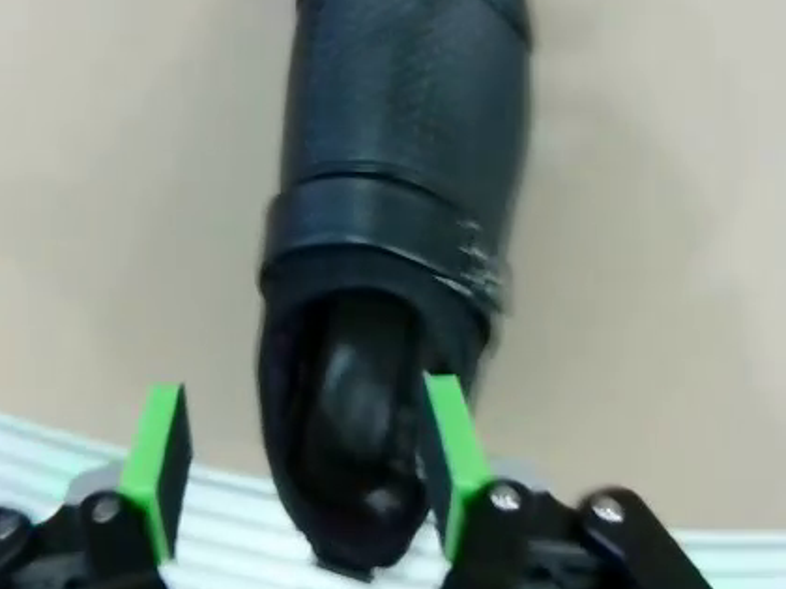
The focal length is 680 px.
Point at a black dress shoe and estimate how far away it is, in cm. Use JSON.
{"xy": [405, 126], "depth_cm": 20.3}
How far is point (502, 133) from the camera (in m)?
0.217
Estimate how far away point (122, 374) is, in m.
0.317
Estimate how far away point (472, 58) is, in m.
0.212
